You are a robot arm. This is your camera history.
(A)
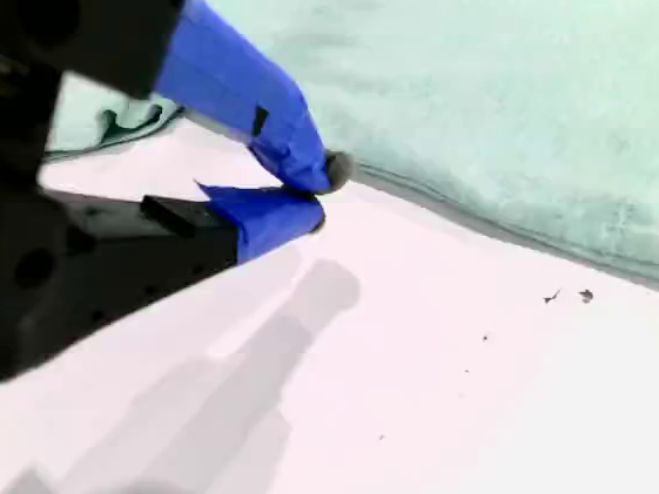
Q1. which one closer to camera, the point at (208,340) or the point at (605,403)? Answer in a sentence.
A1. The point at (605,403) is nearer the lens.

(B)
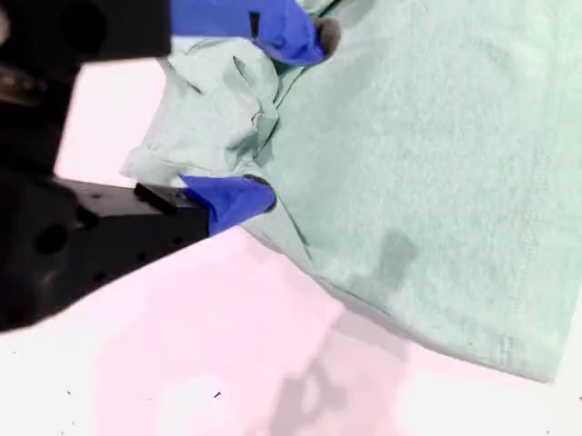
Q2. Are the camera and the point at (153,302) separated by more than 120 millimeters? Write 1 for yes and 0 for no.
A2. 1

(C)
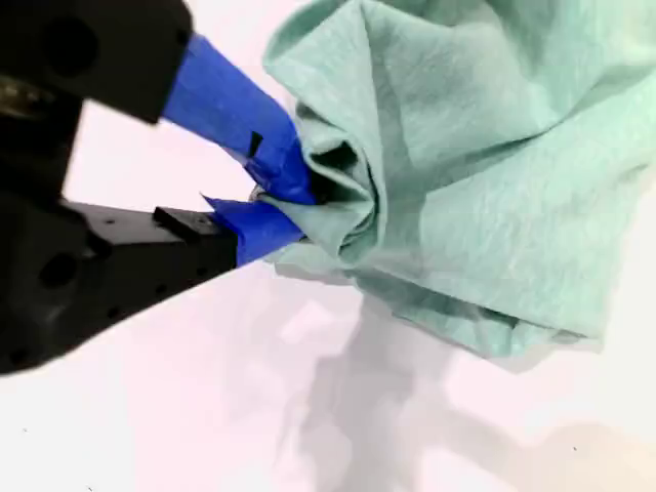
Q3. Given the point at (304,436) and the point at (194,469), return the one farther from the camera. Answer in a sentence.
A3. The point at (194,469) is farther.

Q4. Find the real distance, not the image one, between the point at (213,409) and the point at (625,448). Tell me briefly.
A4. Somewhere around 191 millimeters.

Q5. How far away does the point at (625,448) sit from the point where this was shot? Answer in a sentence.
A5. I'd say 129 millimeters.

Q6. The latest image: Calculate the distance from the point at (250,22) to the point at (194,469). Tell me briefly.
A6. Close to 261 millimeters.

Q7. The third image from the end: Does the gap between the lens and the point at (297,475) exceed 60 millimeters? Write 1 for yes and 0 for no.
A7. 1

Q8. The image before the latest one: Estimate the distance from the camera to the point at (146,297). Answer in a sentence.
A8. It's 284 millimeters away.

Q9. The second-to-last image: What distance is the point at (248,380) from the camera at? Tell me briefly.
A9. Around 215 millimeters.

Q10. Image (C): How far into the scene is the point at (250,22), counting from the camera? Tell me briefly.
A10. Maybe 218 millimeters.

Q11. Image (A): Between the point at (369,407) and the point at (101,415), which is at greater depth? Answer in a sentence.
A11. The point at (101,415) is further.

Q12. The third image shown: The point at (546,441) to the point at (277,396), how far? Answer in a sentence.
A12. That's roughly 120 millimeters.

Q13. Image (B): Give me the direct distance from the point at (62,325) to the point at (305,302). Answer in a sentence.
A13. My estimate is 239 millimeters.

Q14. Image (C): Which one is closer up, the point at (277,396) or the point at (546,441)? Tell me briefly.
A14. The point at (546,441), it seems.

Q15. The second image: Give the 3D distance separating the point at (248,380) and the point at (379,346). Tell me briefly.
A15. Approximately 84 millimeters.

